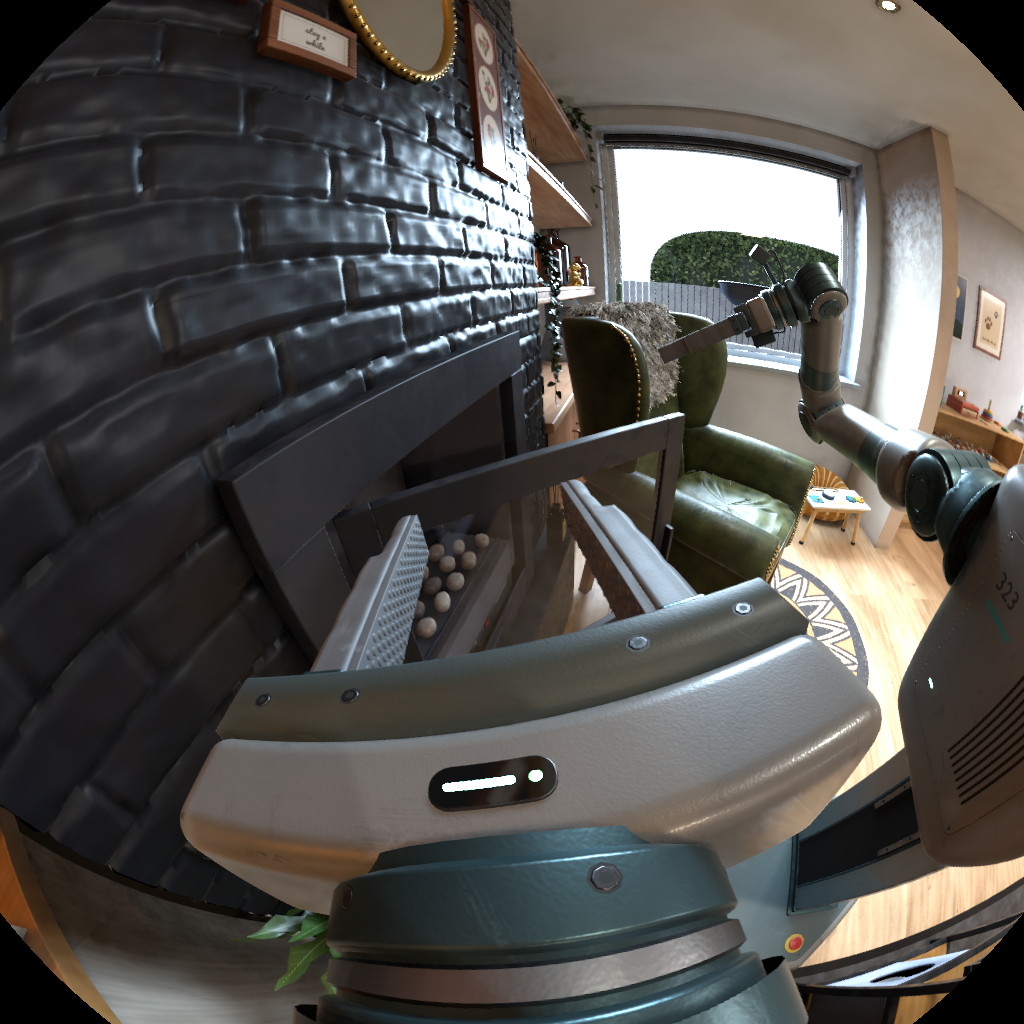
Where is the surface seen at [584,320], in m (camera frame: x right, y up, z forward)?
(0.210, 0.554, 1.030)

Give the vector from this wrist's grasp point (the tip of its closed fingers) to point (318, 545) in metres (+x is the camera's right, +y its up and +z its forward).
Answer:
(-0.161, -0.026, 0.110)

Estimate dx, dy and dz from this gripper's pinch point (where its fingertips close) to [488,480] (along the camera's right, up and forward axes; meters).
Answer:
(-0.015, 0.037, 0.208)

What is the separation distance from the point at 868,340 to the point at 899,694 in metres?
2.519

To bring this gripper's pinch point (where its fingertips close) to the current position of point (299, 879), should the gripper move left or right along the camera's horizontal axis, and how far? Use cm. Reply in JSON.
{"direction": "left", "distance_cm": 2.4}

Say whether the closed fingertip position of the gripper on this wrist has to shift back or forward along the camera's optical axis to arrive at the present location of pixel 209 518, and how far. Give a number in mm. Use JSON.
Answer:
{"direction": "forward", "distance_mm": 27}

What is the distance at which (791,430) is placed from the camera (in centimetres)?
204.9

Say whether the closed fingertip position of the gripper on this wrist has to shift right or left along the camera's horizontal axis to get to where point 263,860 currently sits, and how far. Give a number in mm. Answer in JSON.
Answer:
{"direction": "left", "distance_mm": 29}

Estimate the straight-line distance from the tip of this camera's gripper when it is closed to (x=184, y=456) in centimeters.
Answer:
23.0

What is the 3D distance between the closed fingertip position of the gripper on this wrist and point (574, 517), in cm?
4.9

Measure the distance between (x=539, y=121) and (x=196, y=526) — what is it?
1.919 metres

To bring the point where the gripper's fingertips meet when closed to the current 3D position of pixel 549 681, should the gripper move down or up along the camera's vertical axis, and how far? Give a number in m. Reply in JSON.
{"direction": "down", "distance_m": 0.027}

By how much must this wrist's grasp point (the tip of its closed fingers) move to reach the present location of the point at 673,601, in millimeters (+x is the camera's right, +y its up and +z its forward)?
(52, -19, -114)

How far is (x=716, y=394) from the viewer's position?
139.7 cm

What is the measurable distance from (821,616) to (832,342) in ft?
4.757

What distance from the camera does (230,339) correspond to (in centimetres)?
22.6

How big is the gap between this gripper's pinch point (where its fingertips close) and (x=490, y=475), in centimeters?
21.1

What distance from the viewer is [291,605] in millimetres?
289

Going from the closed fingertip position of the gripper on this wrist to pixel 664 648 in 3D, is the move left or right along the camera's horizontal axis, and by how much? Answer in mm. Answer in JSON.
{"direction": "right", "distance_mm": 39}

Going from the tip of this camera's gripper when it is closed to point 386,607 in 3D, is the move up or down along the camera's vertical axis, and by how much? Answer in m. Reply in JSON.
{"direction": "down", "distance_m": 0.029}
